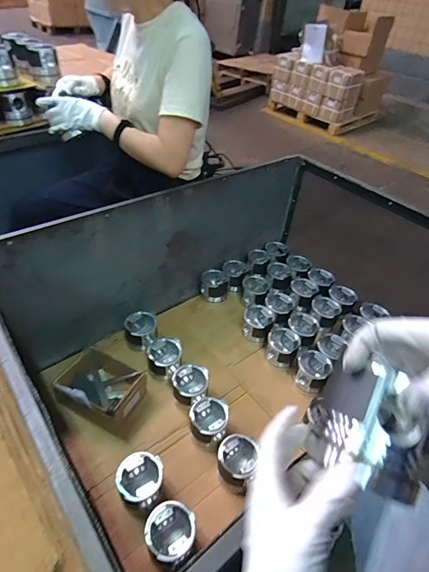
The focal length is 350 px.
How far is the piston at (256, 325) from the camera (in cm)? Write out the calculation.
Endpoints: (265, 306), (249, 340)
True size ≈ 12.6 cm
Apparent size = √((265 - 249)² + (340 - 306)²) = 38 px
Distance from the camera = focal length · true size / apparent size = 350 · 12.6 / 38 = 116.1 cm
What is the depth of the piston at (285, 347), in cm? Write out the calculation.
Endpoints: (283, 327), (283, 369)
True size ≈ 13.2 cm
Apparent size = 369 - 327 = 42 px
Distance from the camera = focal length · true size / apparent size = 350 · 13.2 / 42 = 110.0 cm
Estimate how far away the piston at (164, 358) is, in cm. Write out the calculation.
Endpoints: (164, 337), (164, 379)
True size ≈ 12.7 cm
Apparent size = 379 - 337 = 42 px
Distance from the camera = focal length · true size / apparent size = 350 · 12.7 / 42 = 105.8 cm
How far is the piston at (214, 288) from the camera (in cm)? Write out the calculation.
Endpoints: (214, 269), (214, 303)
True size ≈ 12.4 cm
Apparent size = 303 - 269 = 34 px
Distance from the camera = focal length · true size / apparent size = 350 · 12.4 / 34 = 127.6 cm
